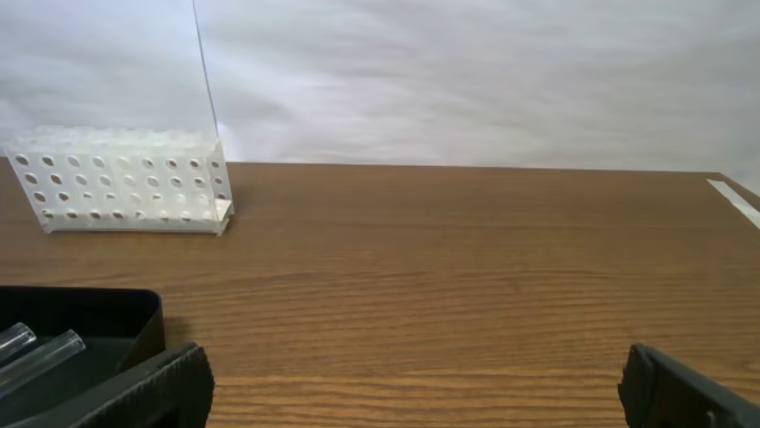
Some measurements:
my fingertips and the test tube at column 65, row 346, less than 6 inches apart? -> No
my fingertips and the white rack at column 108, row 178, less than 7 inches apart? -> No
